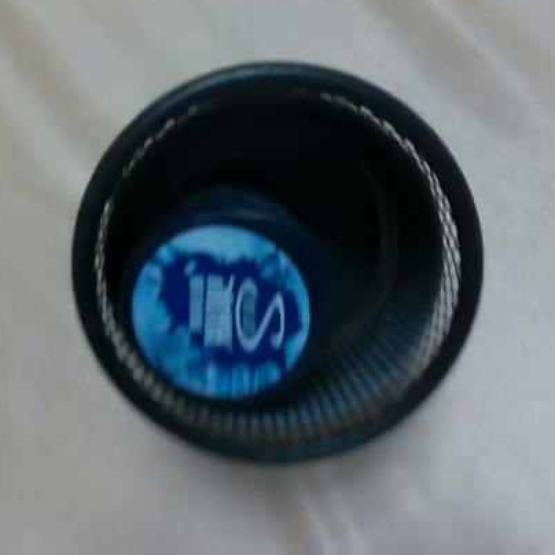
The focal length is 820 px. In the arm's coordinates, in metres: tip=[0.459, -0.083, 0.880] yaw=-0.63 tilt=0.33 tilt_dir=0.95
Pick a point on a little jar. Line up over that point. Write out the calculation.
Little jar: pixel (219, 309)
Going straight down, the gripper lands at: (250, 350)
Offset right in the picture ≈ -0.006 m
Offset up in the picture ≈ 0.009 m
Picture right, in the arm's axes = (cos(yaw), sin(yaw)) = (cos(-0.63), sin(-0.63)) = (0.808, -0.589)
Picture up, in the arm's axes = (-sin(yaw), cos(yaw)) = (0.589, 0.808)
Move = offset right × picture right + offset up × picture up = -0.006 × (0.808, -0.589) + 0.009 × (0.589, 0.808) = (0.000, 0.011) m
New position = tip + move = (0.459, -0.083) + (0.000, 0.011) = (0.459, -0.072) m
Length of the move = √(0.000² + 0.011²) = 0.011 m
Lined up to begin with (within 0.02 m)? 0.011 < 0.02, so yes
